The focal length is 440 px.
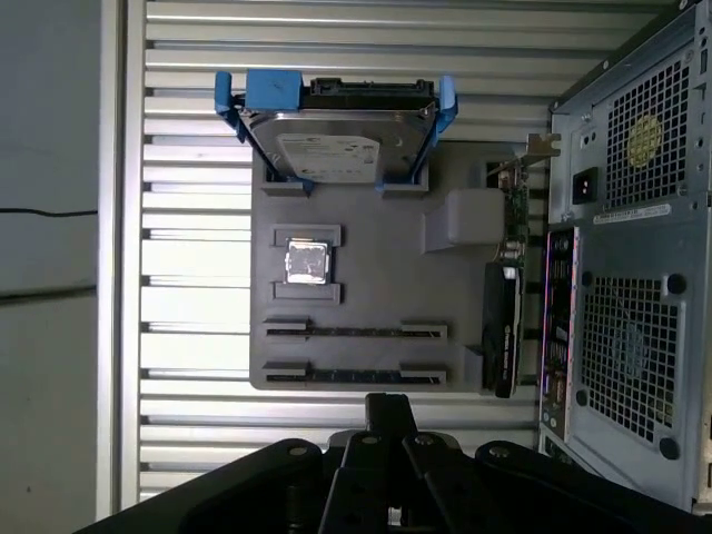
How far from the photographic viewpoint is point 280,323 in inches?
13.41

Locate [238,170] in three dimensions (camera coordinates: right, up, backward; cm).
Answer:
(-9.9, 8.5, -36.7)

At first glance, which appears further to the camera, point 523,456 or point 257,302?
point 257,302

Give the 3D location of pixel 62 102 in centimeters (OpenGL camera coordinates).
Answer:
(-77.3, 44.6, -114.3)

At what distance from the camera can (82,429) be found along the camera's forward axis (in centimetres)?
114.9

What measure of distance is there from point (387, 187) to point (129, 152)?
0.725 ft

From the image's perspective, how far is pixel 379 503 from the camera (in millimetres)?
82

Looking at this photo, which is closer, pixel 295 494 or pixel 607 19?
pixel 295 494

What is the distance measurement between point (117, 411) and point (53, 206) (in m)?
1.01

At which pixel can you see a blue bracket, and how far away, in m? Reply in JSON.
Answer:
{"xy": [258, 89], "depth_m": 0.208}

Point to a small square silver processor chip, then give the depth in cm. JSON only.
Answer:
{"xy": [305, 261], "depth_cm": 34.9}

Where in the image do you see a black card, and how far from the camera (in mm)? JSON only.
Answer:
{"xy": [502, 334], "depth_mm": 292}

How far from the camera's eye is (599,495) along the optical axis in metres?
0.09

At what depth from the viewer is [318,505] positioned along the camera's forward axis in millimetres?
106

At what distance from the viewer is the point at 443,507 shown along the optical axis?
0.08m

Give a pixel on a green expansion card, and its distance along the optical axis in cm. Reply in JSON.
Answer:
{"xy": [517, 213], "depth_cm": 29.8}

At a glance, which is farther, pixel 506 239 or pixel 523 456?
pixel 506 239

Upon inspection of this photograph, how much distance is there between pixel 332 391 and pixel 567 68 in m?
0.34

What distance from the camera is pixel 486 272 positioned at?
331 mm

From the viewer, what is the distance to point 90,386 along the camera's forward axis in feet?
3.75

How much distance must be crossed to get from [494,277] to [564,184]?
114mm
